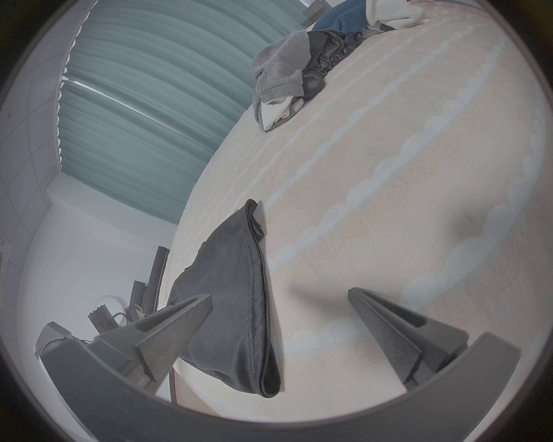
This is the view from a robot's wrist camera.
The camera is separated from the point at <261, 200> by 21 centimeters.
The camera is separated from the point at <327, 318> by 9 centimeters.
The camera is separated from the point at <159, 209> by 205 centimeters.
The camera is separated from the point at <265, 192> by 21 centimeters.
The camera is separated from the point at <215, 94> by 106 centimeters.
The camera is separated from the point at <279, 326> by 11 centimeters.
